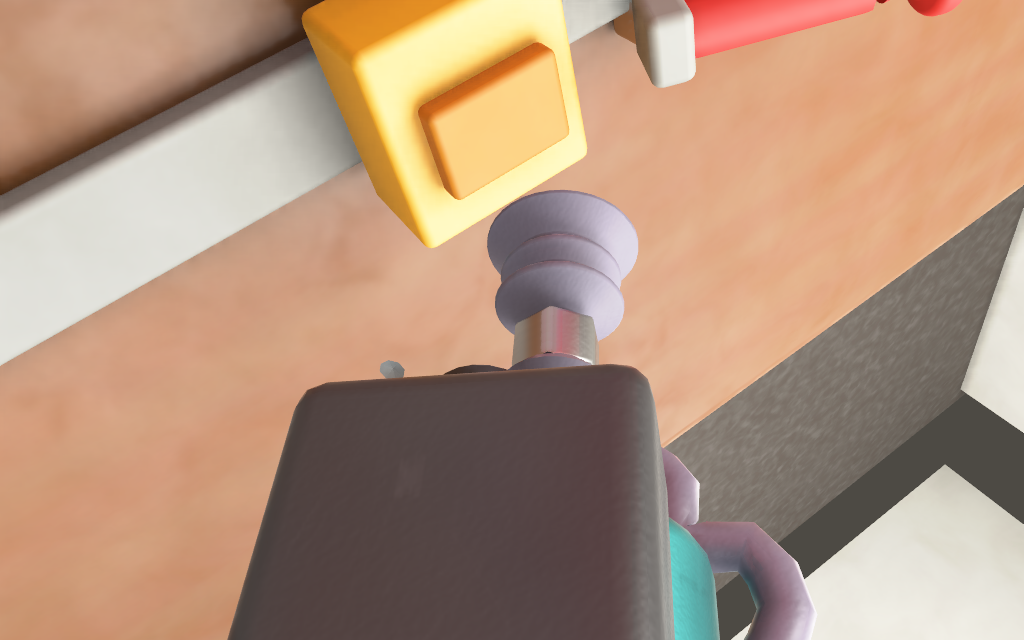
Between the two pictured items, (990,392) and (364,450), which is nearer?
(364,450)

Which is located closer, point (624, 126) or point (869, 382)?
point (624, 126)

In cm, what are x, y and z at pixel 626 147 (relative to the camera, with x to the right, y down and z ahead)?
(4.3, -6.5, 30.5)

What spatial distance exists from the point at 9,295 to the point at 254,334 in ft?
0.24

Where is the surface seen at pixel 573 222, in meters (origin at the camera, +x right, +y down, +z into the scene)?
(0.009, -0.015, 0.126)

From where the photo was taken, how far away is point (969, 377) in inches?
150.85

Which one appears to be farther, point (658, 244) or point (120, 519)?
point (658, 244)

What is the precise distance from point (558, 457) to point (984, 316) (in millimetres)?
4014

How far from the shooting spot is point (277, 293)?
0.26 meters

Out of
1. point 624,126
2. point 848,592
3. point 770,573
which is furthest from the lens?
point 848,592

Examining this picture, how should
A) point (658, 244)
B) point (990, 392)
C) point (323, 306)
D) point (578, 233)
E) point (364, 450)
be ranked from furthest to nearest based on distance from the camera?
point (990, 392)
point (658, 244)
point (323, 306)
point (578, 233)
point (364, 450)

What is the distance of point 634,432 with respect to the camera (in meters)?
0.06

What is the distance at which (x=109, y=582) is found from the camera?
0.29 m

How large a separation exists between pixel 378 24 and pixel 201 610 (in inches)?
9.74

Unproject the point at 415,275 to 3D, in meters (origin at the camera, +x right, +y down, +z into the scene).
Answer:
(-0.034, -0.016, 0.284)

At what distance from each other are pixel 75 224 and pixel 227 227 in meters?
0.04

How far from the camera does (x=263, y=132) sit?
210 mm

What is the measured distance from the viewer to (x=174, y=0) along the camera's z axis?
192mm

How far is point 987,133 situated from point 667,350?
9.22 inches

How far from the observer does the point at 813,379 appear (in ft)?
9.49

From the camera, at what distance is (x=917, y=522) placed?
4413mm

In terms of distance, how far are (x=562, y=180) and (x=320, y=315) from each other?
0.10 metres

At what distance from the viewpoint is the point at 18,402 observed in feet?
0.75
